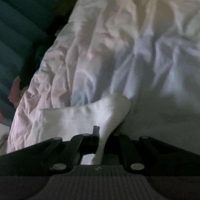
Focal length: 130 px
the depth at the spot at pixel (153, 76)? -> Around 5.8 in
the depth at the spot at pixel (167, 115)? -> Around 4.8 in
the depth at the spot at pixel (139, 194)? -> Around 1.6 in
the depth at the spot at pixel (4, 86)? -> Around 43.6 in
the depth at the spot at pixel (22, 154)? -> Around 2.4 in
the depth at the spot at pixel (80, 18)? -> Around 15.1 in
